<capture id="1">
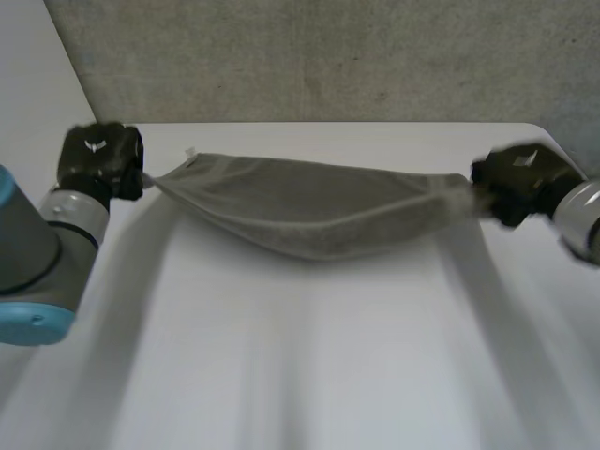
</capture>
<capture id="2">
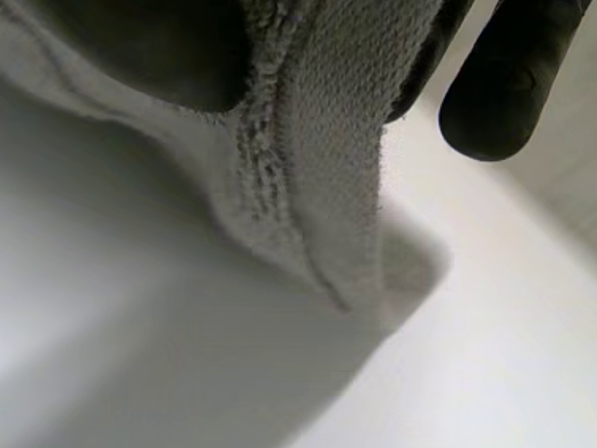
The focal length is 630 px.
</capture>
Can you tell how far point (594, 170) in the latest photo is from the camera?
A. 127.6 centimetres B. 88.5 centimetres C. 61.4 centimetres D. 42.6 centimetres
C.
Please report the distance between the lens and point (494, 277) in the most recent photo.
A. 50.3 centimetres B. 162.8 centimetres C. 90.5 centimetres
A.
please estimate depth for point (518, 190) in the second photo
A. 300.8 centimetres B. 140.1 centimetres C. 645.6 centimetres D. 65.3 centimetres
D.
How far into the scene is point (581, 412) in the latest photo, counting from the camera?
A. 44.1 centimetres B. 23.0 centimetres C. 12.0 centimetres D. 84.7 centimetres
A.
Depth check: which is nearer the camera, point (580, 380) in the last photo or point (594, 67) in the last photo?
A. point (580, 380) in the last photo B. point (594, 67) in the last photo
A.
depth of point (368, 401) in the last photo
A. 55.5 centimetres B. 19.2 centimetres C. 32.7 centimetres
C.
